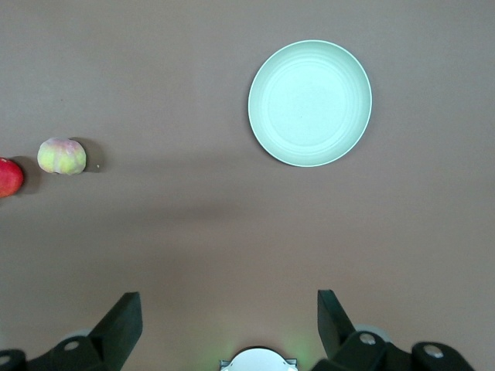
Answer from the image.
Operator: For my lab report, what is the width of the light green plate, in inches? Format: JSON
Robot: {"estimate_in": 9}
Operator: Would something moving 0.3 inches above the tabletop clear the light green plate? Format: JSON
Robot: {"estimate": false}
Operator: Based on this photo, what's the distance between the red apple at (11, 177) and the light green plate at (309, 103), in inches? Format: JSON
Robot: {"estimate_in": 23}
